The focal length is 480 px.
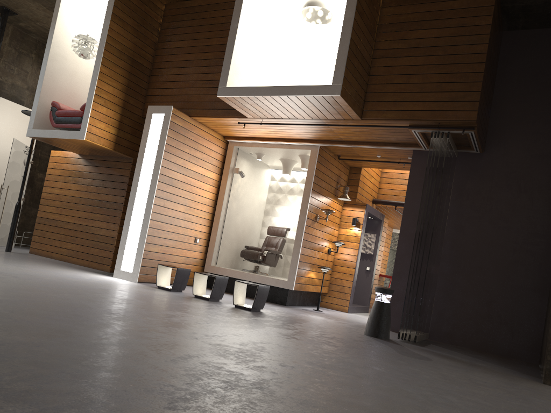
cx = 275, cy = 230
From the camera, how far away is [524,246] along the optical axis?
23.3ft

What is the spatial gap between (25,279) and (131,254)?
243cm

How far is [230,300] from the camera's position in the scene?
26.1 ft

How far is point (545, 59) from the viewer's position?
7333 mm

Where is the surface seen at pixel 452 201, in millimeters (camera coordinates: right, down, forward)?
(2843, -465, 7665)

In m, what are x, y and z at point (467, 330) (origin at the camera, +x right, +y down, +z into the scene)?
(2.93, 1.54, 7.28)

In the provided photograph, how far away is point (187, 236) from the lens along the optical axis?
900 centimetres

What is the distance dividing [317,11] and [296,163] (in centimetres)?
322

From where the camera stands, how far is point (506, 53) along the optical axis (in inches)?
300

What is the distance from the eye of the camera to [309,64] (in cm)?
854

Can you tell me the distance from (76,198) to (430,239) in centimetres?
695

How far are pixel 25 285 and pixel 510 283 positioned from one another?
6531 mm

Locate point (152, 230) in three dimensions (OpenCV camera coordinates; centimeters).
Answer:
(-211, 1, 816)

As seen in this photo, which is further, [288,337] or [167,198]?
[167,198]

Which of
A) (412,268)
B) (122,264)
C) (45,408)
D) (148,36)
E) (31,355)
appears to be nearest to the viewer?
(45,408)

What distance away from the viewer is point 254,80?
7790 mm

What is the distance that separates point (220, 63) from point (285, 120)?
179 centimetres

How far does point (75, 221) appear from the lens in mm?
9642

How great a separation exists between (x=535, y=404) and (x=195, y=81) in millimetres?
7295

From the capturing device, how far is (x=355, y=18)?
6.42 m

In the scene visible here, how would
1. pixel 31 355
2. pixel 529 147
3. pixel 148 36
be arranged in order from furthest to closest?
pixel 148 36 → pixel 529 147 → pixel 31 355

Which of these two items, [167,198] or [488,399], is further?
[167,198]

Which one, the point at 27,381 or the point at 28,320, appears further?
the point at 28,320
